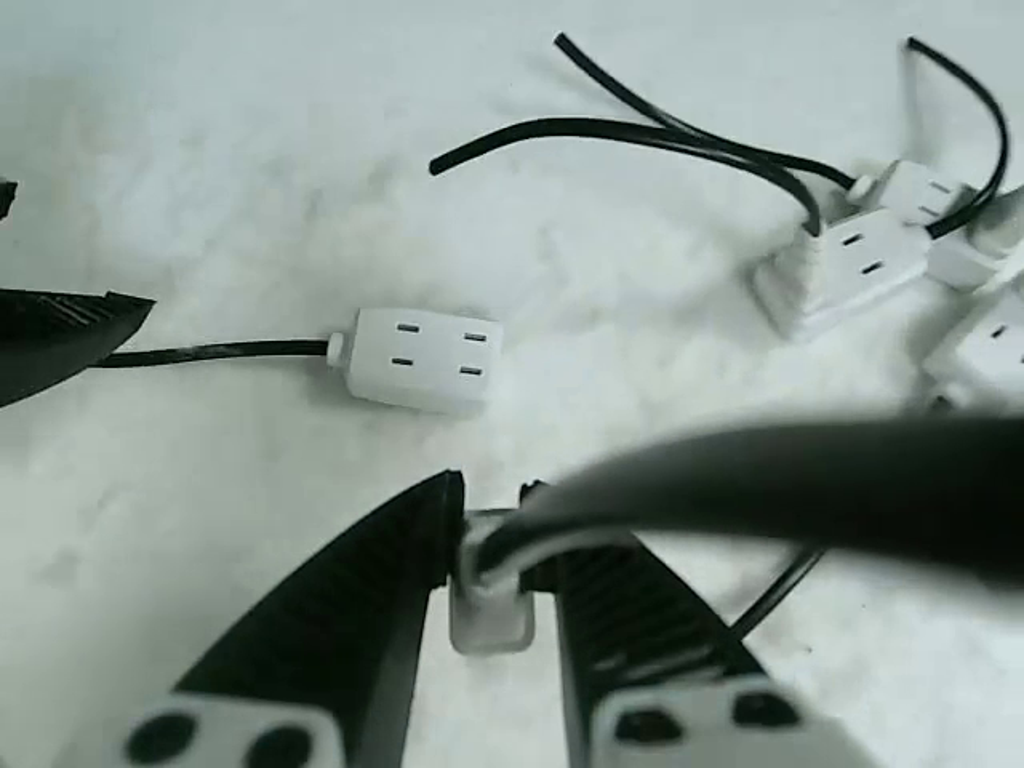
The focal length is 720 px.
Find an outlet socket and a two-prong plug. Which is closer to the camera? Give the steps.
Outlet socket: pixel (413, 357), depth ~ 23.6 cm
Two-prong plug: pixel (485, 623), depth ~ 12.9 cm
Comparison: 12.9 < 23.6
Answer: two-prong plug
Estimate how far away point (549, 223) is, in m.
0.271
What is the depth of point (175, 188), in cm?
27.1
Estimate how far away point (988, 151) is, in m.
0.288
